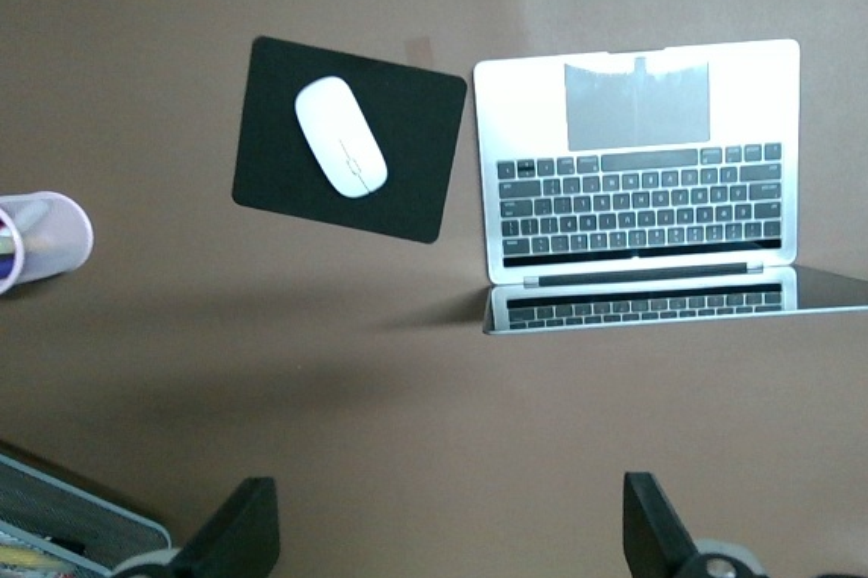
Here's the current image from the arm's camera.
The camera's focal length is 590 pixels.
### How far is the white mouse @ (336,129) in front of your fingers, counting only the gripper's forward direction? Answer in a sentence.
The forward offset of the white mouse @ (336,129) from the gripper's fingertips along the tool axis is 38.8 cm.

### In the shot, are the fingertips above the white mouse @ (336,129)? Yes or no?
No.

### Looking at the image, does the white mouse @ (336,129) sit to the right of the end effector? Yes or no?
no

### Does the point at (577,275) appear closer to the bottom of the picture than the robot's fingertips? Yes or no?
No.

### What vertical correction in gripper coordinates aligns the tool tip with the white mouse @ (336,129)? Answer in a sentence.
The gripper's vertical error to the white mouse @ (336,129), expressed in its own frame, is 15.3 cm up.

